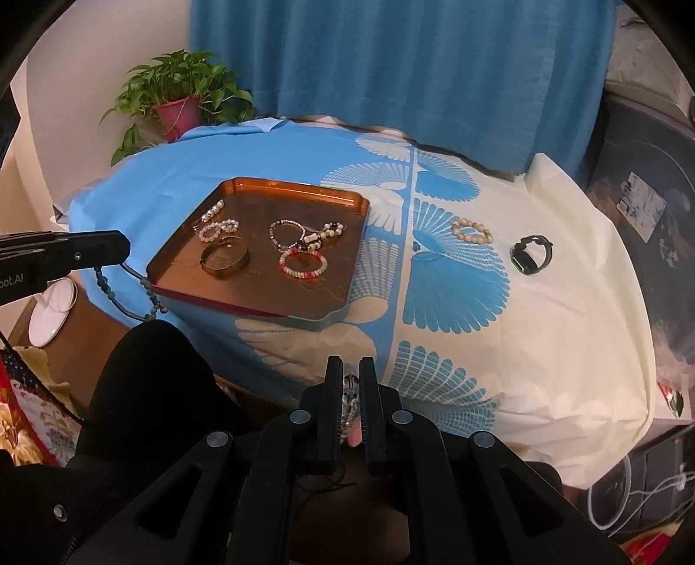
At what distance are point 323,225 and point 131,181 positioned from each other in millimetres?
454

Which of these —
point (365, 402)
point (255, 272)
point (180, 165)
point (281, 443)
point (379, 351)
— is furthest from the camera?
point (180, 165)

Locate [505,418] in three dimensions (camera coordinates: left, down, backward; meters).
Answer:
(-0.178, 0.141, -0.241)

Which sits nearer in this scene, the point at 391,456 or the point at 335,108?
the point at 391,456

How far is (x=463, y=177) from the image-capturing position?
566 mm

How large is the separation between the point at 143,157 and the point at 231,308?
544 mm

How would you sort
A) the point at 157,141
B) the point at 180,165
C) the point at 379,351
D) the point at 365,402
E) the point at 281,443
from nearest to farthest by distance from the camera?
the point at 281,443
the point at 365,402
the point at 379,351
the point at 180,165
the point at 157,141

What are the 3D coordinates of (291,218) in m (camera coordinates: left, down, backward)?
(0.082, -0.108, -0.370)

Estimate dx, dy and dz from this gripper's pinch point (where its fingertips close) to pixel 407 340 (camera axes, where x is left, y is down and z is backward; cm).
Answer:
(-5.7, 0.9, -12.8)

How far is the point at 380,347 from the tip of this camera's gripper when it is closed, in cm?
12.4

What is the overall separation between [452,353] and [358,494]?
56.7 centimetres

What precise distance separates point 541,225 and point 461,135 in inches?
12.46

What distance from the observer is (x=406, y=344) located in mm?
253

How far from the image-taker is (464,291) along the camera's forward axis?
0.312m

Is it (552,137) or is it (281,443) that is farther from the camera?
(552,137)

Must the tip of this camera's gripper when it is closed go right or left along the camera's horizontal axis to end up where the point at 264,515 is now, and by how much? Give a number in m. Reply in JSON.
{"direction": "left", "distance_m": 0.018}

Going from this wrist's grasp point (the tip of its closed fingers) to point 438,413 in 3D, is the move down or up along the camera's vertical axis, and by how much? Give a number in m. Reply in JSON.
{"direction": "down", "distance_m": 0.099}

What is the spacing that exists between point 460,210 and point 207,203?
0.435 m

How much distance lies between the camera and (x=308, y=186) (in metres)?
0.409

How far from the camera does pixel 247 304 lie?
0.267 meters

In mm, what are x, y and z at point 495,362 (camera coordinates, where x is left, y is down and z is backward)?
(-158, 74, -250)

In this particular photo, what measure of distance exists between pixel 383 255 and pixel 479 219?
0.237 m

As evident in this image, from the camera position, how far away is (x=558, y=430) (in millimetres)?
225

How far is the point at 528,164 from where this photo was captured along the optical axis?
0.590 metres

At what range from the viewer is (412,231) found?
380mm

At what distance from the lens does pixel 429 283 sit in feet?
1.032
